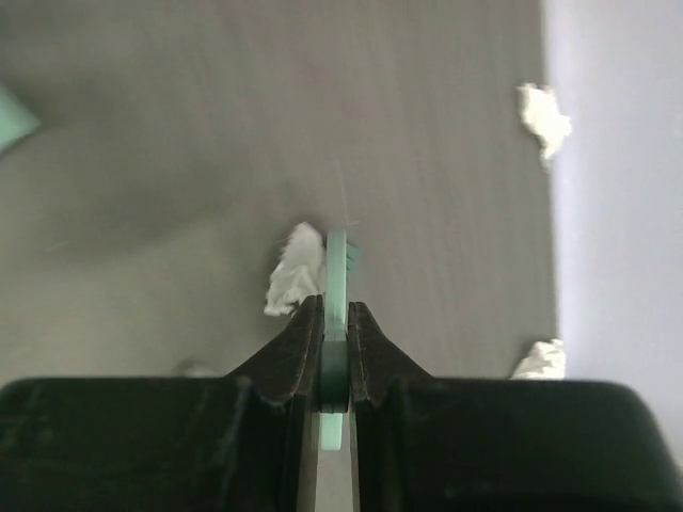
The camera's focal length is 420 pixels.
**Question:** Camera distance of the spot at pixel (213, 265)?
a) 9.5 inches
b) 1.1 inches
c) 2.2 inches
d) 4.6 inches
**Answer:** a) 9.5 inches

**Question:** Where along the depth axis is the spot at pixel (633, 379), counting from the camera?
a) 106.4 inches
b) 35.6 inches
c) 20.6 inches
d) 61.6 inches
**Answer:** c) 20.6 inches

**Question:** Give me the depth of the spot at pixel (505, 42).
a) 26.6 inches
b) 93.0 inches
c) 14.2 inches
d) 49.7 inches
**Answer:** c) 14.2 inches

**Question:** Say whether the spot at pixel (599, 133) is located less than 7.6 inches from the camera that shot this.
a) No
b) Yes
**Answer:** a) No

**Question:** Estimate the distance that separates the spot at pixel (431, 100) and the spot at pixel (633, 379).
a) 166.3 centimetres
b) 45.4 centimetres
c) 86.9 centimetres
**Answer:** b) 45.4 centimetres

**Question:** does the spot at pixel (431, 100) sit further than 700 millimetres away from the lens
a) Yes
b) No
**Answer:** b) No

